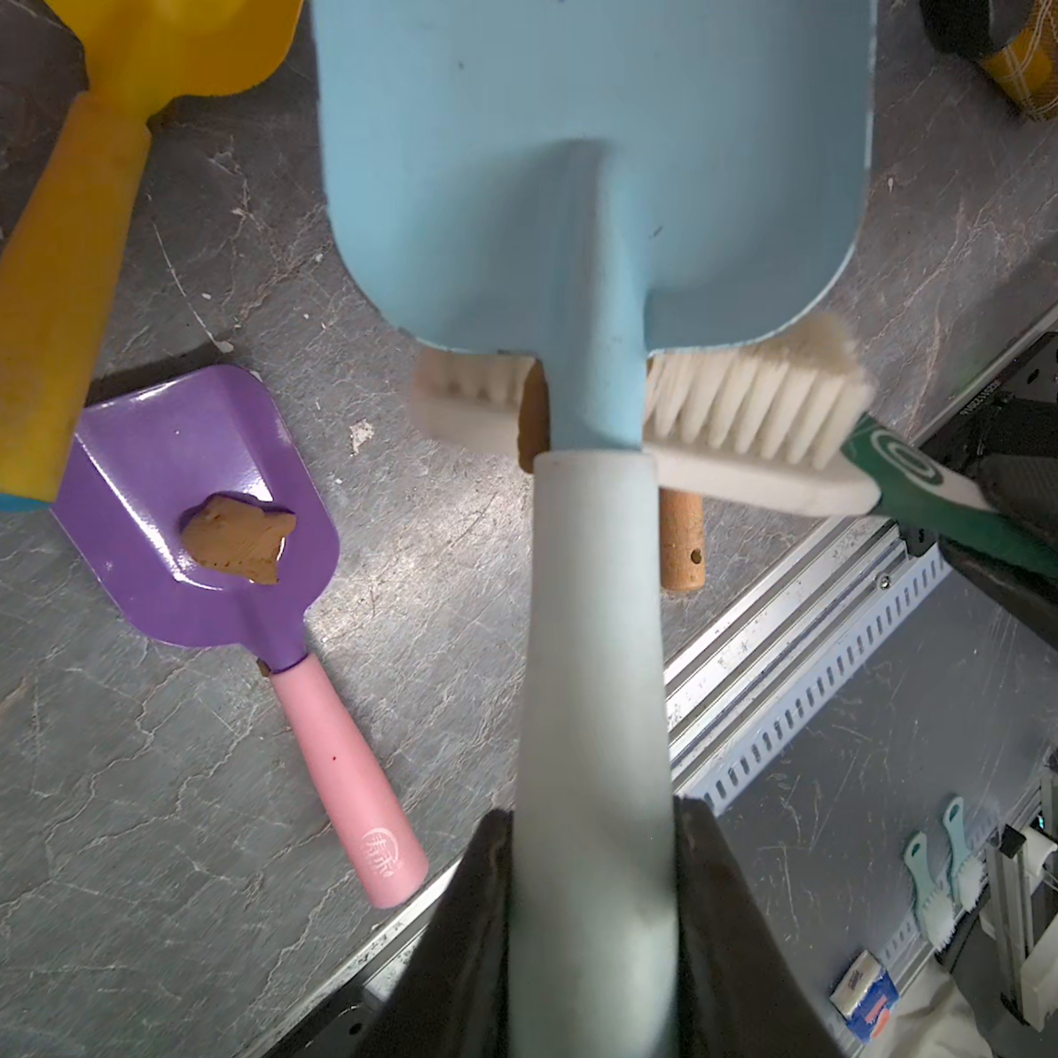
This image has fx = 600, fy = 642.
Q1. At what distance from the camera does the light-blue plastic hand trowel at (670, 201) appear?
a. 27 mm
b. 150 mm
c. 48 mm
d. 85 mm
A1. d

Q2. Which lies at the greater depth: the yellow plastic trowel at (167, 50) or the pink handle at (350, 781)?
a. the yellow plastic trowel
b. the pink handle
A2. b

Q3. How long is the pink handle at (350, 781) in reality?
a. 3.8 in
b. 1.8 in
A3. a

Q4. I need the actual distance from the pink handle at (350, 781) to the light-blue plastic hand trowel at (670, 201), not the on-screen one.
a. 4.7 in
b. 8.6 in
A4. b

